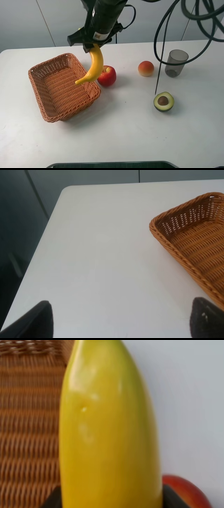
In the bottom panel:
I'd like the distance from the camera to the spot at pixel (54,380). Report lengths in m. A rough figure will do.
The depth is 0.30 m.
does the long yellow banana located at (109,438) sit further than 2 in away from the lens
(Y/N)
Y
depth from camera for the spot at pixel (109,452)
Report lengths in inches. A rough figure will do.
About 3 in.
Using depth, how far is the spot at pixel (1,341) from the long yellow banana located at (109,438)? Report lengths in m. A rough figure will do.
Approximately 0.28 m.
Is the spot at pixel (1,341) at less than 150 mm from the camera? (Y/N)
N
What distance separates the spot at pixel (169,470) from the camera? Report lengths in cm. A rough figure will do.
27 cm from the camera.
